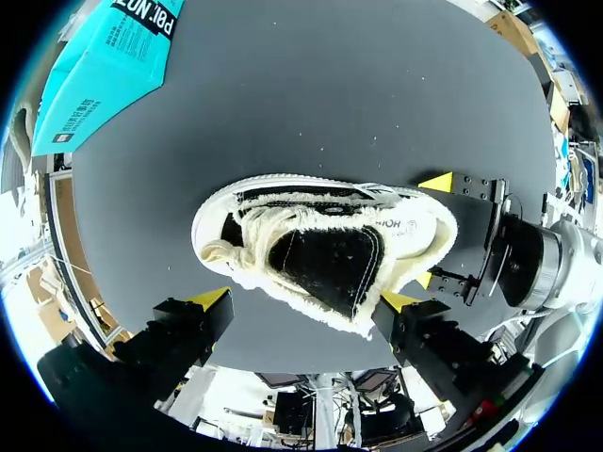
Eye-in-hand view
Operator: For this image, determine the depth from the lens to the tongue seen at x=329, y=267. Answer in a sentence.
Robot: I'd say 0.110 m.
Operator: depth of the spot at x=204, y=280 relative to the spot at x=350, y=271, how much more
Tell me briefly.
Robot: Just about 0.130 m.
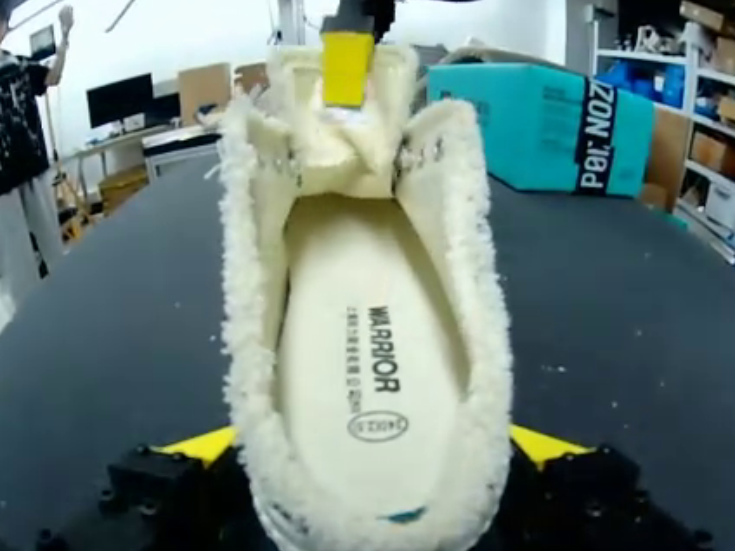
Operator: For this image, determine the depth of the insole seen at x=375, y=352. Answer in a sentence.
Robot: I'd say 0.119 m.
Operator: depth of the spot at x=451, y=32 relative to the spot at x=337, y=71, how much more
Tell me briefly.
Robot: Just about 2.655 m.
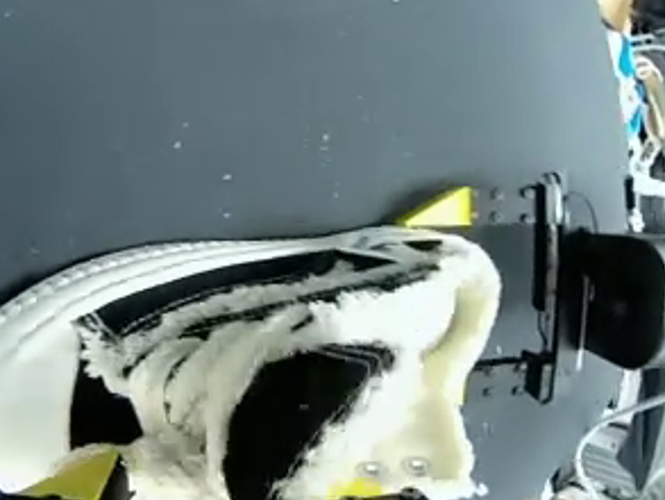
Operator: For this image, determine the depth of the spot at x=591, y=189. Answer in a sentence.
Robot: I'd say 0.471 m.
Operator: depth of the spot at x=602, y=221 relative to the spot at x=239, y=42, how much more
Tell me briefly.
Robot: Just about 0.296 m.
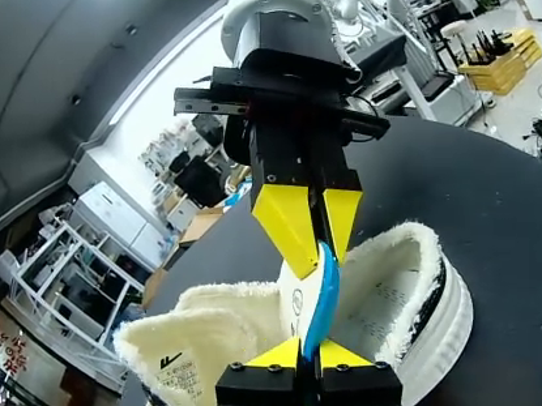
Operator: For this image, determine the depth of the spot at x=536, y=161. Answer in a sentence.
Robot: I'd say 0.134 m.
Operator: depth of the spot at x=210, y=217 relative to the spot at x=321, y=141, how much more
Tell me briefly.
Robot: Just about 1.457 m.
